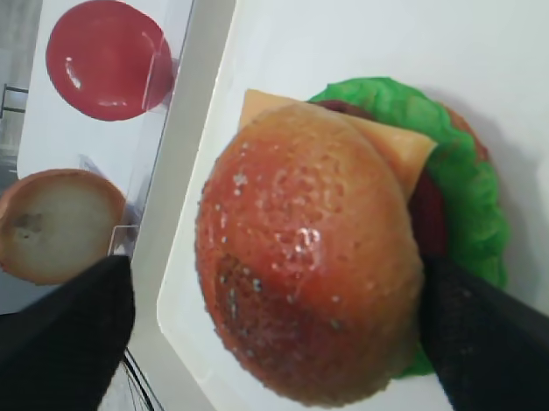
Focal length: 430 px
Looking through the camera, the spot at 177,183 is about 30.3 cm away.
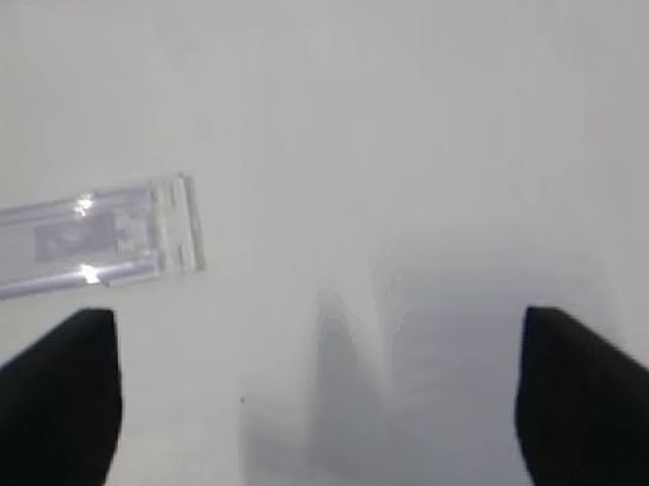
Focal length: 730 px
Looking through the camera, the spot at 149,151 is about 29.2 cm away.
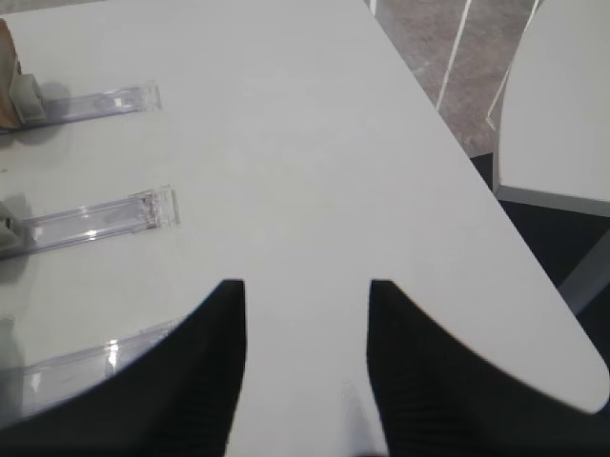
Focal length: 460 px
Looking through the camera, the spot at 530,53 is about 59.1 cm away.
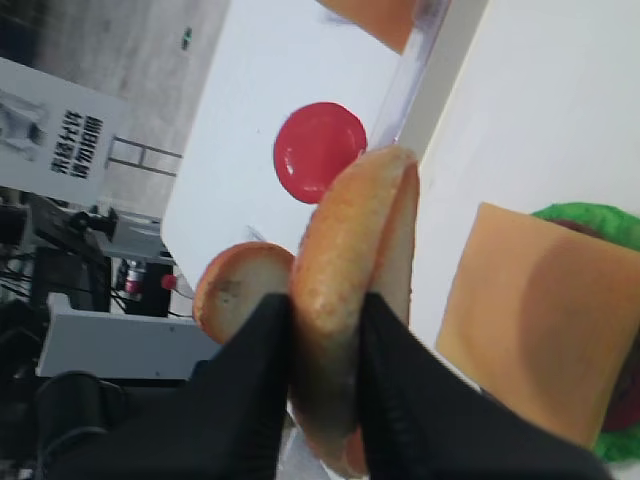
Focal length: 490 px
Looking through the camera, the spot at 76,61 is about 674.1 cm away.
